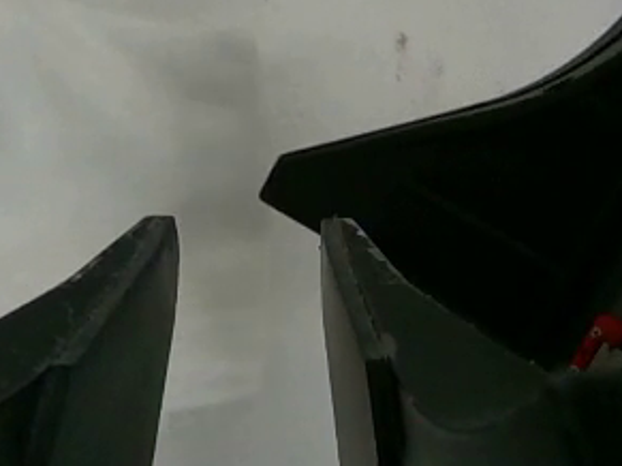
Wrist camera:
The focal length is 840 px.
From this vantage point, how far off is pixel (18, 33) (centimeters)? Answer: 23 centimeters
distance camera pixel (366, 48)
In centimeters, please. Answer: 36 centimeters
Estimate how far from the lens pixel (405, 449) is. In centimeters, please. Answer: 7 centimeters
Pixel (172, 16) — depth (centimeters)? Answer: 27 centimeters
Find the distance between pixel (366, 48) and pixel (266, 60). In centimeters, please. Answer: 7 centimeters
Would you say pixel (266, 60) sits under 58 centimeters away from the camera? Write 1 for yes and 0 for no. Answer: 1
